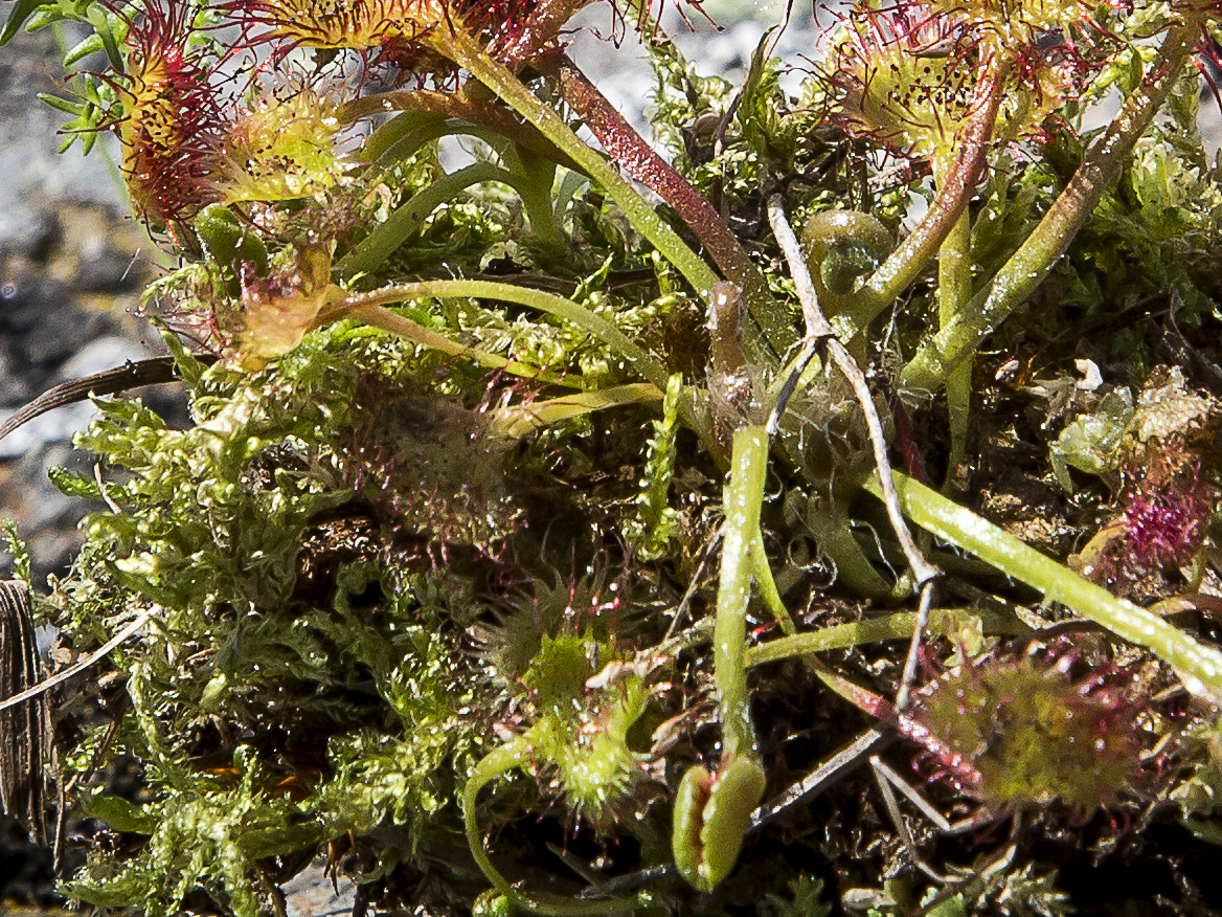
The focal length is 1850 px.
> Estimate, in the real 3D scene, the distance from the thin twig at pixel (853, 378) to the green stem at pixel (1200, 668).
Approximately 0.017 m
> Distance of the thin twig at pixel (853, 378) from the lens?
Approximately 0.071 m
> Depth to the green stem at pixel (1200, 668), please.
Approximately 0.063 m
